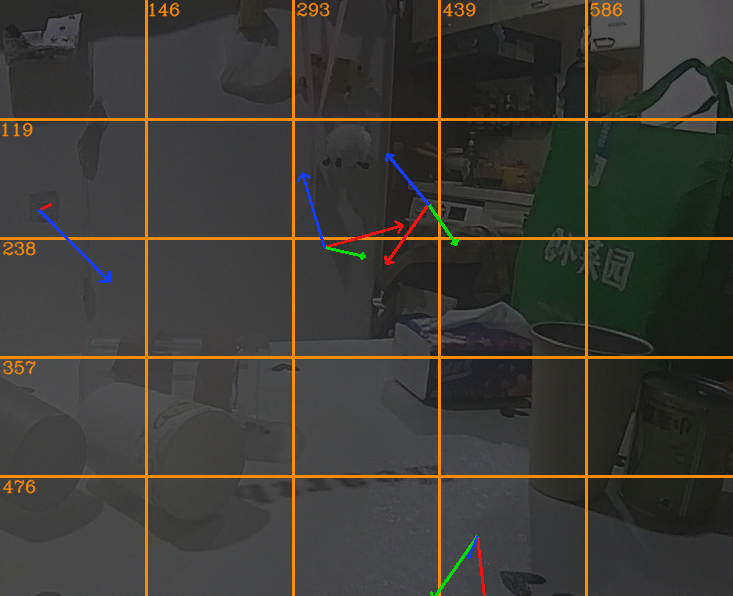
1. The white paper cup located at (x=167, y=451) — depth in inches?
Maybe 13.7 inches.
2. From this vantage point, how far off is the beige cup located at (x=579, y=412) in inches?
16.5 inches or so.
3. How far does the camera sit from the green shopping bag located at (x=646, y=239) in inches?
Somewhere near 23.1 inches.
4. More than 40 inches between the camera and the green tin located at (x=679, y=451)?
no
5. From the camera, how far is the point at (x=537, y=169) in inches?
About 125.9 inches.
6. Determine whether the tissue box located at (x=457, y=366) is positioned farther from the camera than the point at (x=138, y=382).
yes
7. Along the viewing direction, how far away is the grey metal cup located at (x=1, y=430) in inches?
13.6 inches, roughly.
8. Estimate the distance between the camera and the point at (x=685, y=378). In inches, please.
It's about 18.0 inches away.
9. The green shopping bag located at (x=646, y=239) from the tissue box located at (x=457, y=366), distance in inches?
My estimate is 8.1 inches.
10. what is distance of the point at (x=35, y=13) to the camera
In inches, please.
Roughly 43.7 inches from the viewpoint.
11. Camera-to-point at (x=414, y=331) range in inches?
Somewhere near 24.8 inches.
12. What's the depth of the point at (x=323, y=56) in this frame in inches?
It's 52.5 inches away.
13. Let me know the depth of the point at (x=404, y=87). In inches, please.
Somewhere near 143.3 inches.
